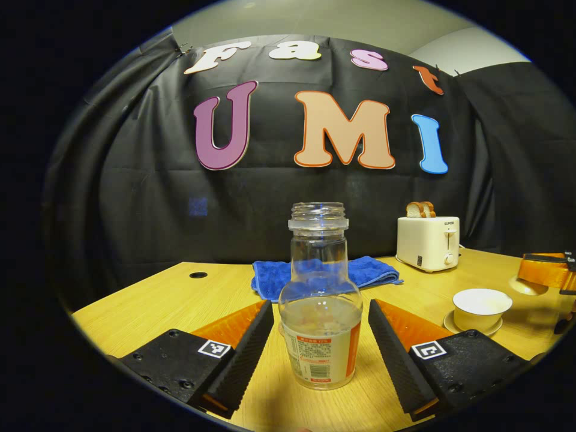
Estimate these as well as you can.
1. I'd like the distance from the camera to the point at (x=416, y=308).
9.1 inches
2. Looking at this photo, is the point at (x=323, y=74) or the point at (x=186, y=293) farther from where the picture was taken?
the point at (x=323, y=74)
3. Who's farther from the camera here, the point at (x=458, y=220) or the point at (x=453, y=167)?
the point at (x=453, y=167)
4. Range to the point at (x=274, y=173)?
21.2 inches
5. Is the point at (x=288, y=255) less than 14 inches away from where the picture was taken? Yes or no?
no
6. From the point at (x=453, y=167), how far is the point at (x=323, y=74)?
24.9 inches
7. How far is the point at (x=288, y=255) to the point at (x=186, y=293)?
12.3 inches
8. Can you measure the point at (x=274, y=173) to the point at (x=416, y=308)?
19.9 inches
